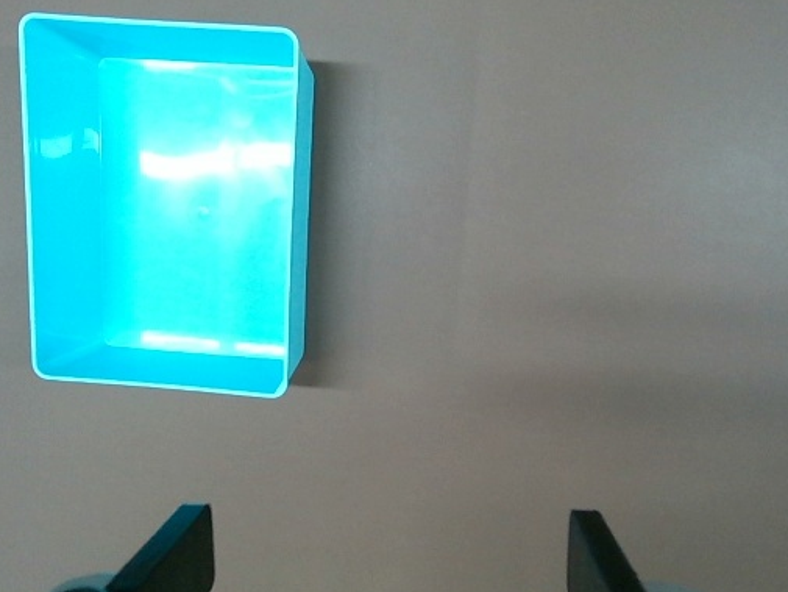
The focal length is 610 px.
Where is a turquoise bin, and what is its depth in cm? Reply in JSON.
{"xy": [166, 130], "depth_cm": 61.9}
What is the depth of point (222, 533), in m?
0.690
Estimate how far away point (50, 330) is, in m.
0.576
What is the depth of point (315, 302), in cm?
64.1
